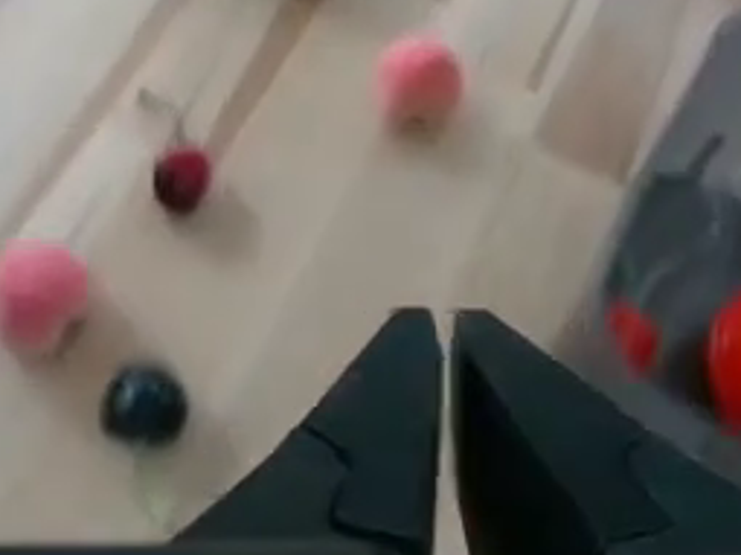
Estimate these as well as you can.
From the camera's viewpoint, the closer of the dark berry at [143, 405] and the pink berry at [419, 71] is the dark berry.
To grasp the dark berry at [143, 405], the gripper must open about twenty-four millimetres.
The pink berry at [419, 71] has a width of thirty millimetres.
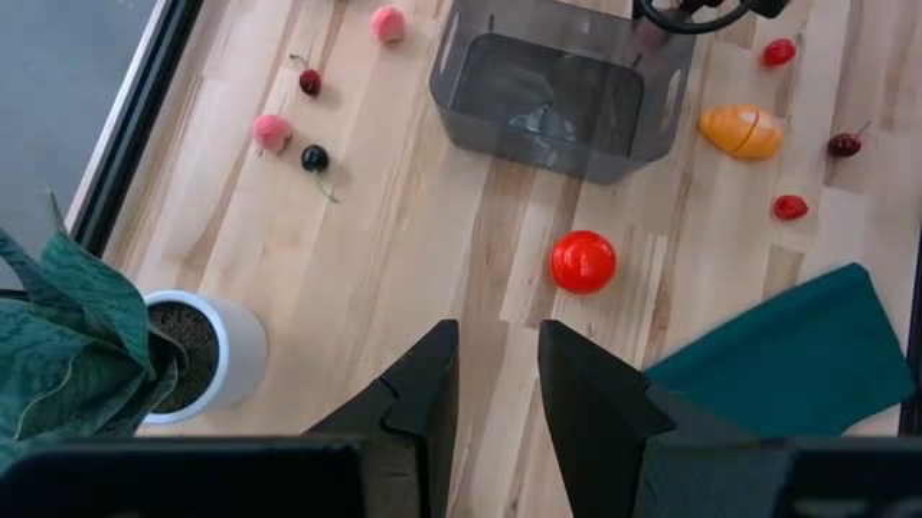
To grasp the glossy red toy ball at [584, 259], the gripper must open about fifty-three millimetres.
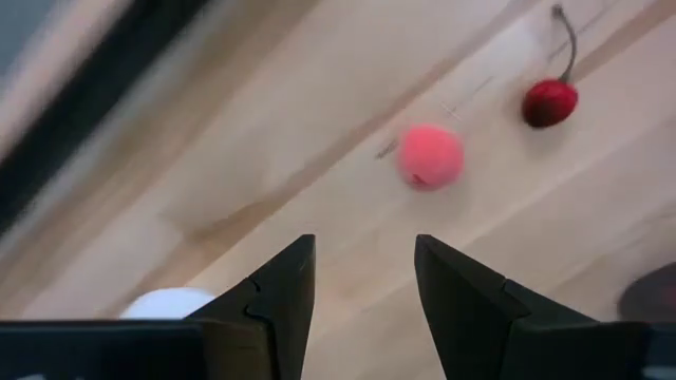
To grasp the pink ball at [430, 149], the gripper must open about twenty-nine millimetres.
